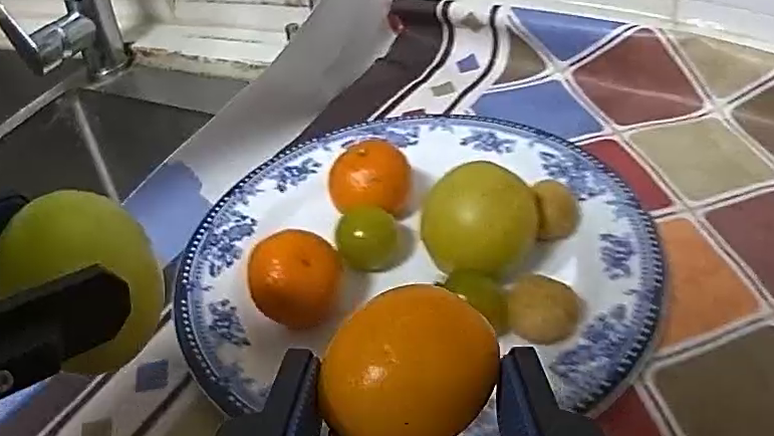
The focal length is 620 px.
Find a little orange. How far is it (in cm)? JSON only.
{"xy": [369, 175], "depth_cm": 29.2}
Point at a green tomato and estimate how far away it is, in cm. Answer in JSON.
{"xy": [363, 234], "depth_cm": 27.2}
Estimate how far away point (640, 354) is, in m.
0.217
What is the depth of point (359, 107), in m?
0.401
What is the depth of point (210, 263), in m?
0.281
